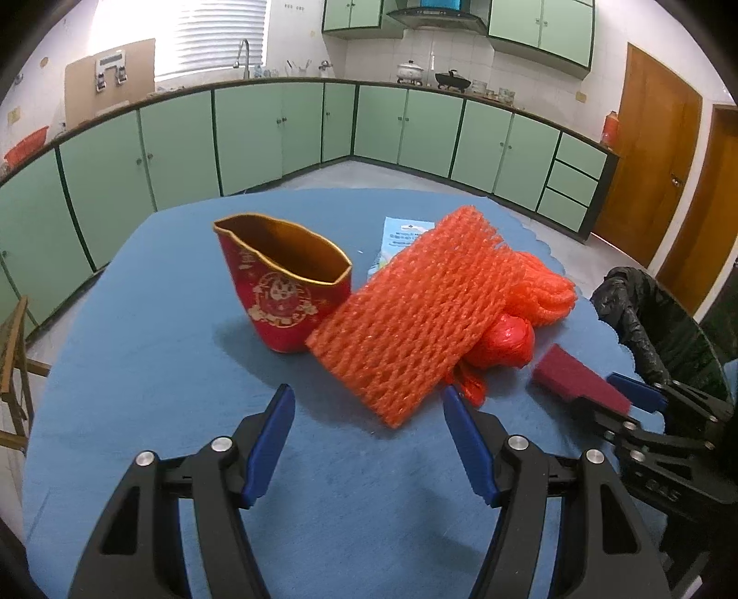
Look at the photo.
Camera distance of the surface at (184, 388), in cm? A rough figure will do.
15 cm

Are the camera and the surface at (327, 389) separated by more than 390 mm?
no

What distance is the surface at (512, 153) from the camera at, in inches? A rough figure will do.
61 in

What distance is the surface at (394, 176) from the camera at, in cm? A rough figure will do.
200 cm

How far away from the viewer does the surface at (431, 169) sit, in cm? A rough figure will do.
197 cm

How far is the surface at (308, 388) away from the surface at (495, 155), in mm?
2096 mm

